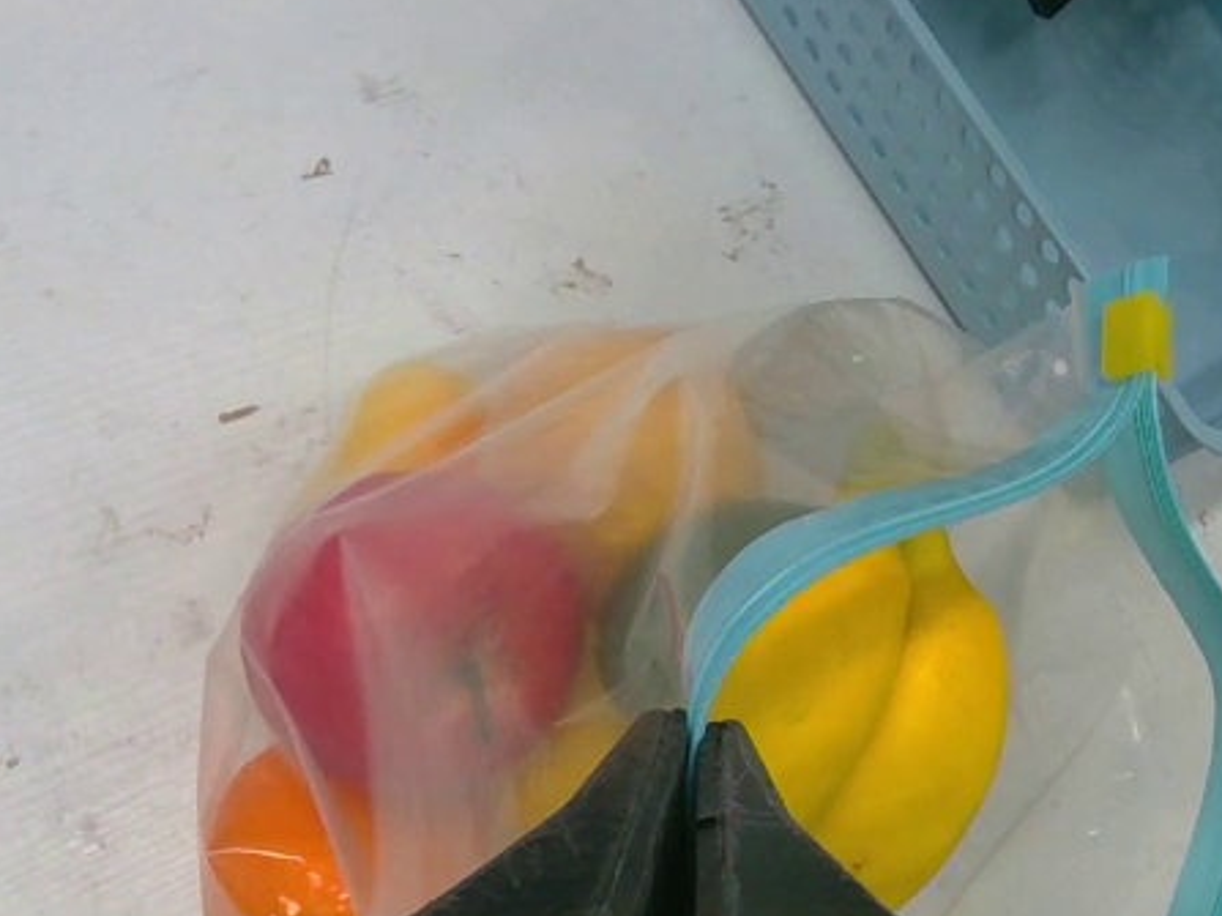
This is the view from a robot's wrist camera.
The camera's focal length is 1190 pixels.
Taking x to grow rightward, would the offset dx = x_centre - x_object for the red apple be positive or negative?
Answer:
Positive.
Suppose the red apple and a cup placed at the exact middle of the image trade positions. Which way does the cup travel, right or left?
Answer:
Left.
